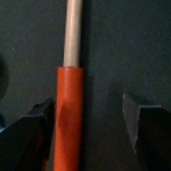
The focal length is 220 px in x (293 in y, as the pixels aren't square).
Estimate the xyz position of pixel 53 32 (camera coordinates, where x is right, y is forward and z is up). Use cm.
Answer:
(-2.4, 16.1, 2.9)

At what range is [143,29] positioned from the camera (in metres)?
0.153

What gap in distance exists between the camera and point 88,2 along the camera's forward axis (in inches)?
6.20

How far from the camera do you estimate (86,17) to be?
158 millimetres

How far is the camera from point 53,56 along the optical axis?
0.161m

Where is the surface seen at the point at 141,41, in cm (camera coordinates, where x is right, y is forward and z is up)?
(3.9, 15.3, 2.3)

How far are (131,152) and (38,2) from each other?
0.350 feet

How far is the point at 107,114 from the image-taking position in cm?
15.7

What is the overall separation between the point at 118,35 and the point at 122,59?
13 millimetres

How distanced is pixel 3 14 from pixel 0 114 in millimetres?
58

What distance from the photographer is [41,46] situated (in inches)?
6.38

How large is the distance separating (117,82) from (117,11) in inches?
1.49

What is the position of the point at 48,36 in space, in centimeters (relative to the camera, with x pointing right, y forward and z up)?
(-2.8, 16.1, 2.7)

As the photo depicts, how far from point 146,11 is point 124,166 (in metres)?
0.082

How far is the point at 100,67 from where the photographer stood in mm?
157

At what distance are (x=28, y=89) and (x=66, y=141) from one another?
4.3 cm

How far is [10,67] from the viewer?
16.5 centimetres

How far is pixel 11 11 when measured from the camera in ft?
0.545
